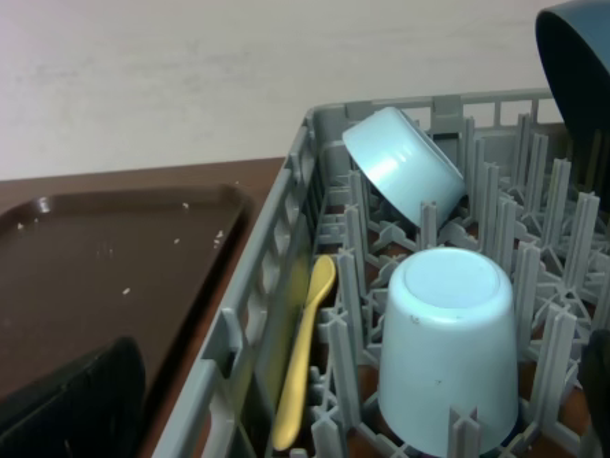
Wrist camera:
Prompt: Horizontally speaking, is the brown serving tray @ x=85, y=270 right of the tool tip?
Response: no

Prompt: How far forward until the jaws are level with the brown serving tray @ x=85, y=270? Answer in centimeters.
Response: 28.8 centimetres

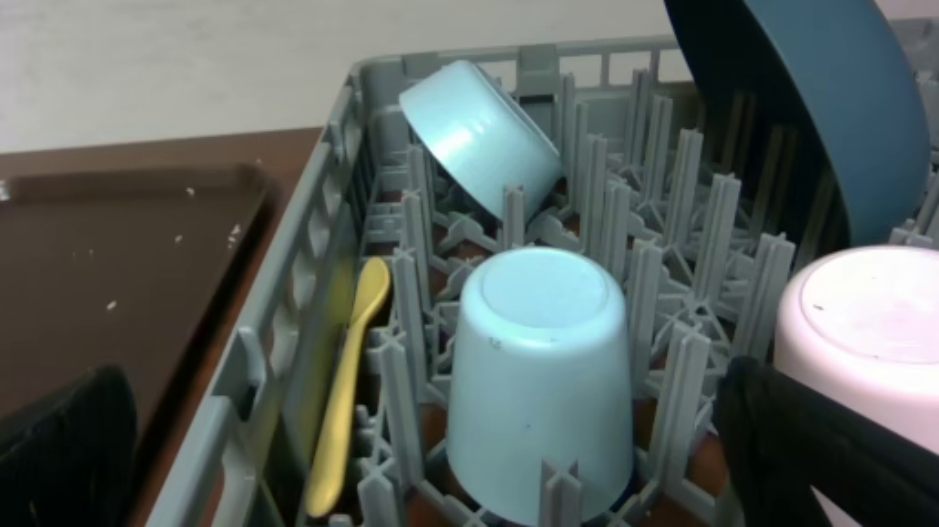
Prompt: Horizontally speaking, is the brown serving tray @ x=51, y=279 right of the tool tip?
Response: no

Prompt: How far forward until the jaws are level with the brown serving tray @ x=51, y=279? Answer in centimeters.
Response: 28.6 centimetres

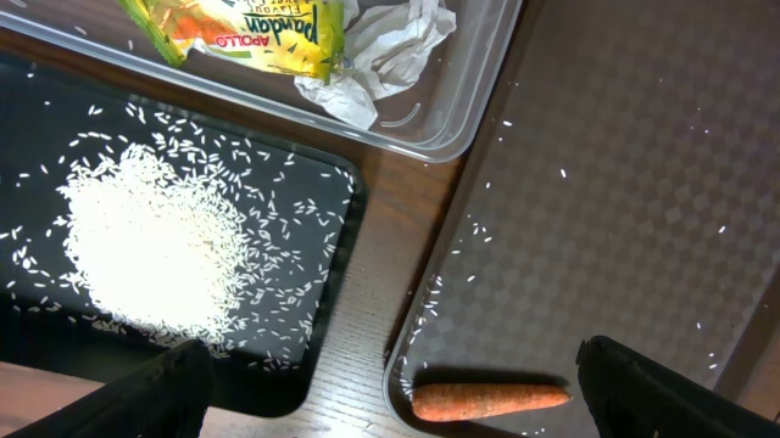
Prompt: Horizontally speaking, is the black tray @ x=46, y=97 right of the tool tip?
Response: no

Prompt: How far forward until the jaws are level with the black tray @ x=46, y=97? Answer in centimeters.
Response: 19.4 centimetres

